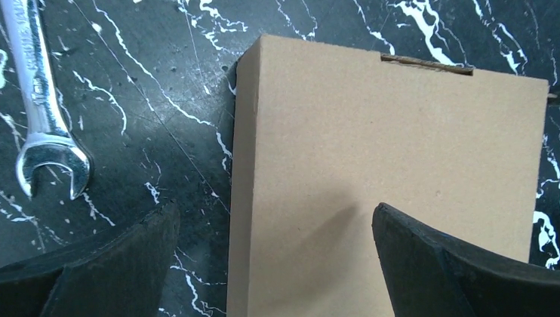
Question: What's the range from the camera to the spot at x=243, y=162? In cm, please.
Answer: Approx. 16.9 cm

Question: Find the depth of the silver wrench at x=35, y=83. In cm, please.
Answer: Approx. 16.5 cm

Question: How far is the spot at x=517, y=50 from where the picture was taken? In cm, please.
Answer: Approx. 27.1 cm

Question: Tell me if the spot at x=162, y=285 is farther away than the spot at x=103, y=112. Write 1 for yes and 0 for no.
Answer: 0

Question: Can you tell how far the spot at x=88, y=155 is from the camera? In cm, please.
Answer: Approx. 17.8 cm

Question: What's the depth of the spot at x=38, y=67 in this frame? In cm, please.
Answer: Approx. 16.5 cm

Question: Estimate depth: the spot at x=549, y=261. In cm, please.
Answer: Approx. 30.2 cm

